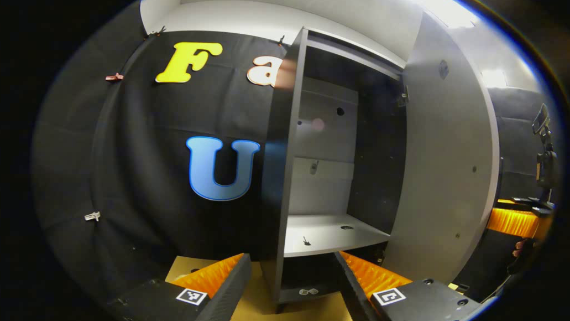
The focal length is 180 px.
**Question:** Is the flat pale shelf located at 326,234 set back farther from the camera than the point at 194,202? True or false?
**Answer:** false

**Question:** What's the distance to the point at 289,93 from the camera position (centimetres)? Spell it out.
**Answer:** thirty-seven centimetres

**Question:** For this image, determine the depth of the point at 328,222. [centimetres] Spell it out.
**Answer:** fifty-eight centimetres

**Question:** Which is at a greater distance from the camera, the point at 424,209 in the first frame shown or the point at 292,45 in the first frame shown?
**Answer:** the point at 292,45 in the first frame shown

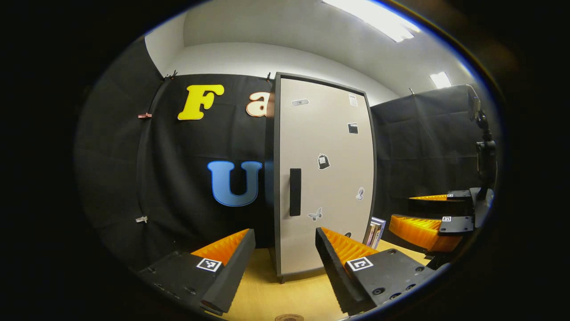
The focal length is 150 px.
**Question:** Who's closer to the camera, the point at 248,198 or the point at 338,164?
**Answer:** the point at 338,164

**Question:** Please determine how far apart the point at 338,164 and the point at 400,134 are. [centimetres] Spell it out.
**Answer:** one hundred five centimetres

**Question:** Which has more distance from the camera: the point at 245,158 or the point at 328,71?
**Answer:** the point at 328,71

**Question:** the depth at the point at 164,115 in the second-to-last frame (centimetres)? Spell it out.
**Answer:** sixty-three centimetres

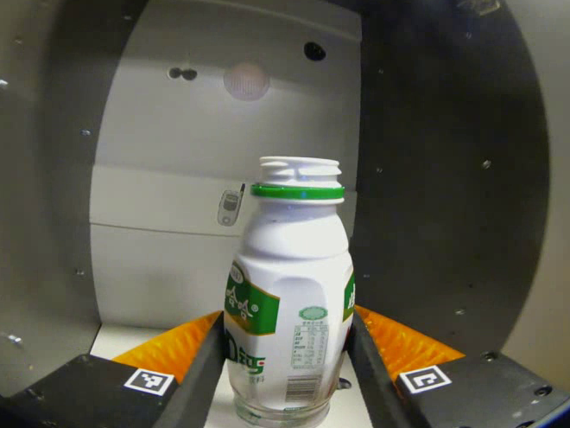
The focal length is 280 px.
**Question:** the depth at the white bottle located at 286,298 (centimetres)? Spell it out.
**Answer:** ten centimetres

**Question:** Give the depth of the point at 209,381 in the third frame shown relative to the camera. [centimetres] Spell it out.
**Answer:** ten centimetres

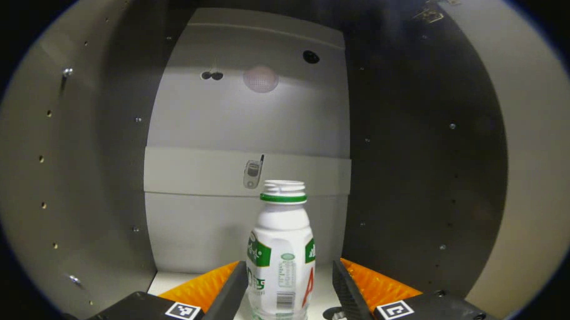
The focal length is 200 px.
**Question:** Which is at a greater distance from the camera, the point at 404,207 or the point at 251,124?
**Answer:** the point at 251,124

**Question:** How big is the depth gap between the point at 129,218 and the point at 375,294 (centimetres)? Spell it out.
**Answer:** ten centimetres

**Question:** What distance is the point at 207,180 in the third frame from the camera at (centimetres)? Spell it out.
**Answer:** thirty-one centimetres

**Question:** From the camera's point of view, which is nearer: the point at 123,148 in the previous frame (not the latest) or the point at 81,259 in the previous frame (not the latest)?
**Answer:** the point at 81,259 in the previous frame (not the latest)

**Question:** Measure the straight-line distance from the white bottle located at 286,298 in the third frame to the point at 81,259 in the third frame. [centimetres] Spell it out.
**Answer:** twenty-six centimetres

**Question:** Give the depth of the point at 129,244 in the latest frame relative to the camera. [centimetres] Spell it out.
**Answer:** seventeen centimetres

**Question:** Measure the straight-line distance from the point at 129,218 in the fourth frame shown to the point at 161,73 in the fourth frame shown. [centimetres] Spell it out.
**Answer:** twenty-six centimetres

